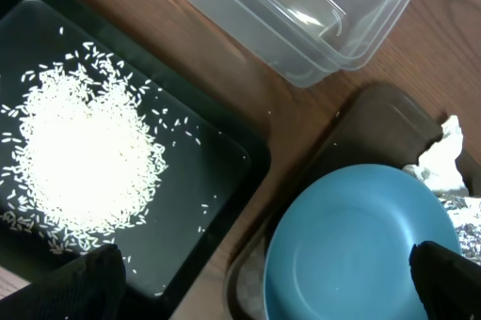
L/R offset from the fingertips to the wide blue bowl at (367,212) (cm; count left as positive) = -10.8
in-hand camera vertical offset from the gripper axis to the black tray at (13,40) (cm; positive means up) = +4.3
depth of the wide blue bowl (cm) = 32.3
the black tray at (13,40) along-axis offset from fingertips (cm) = 20.0
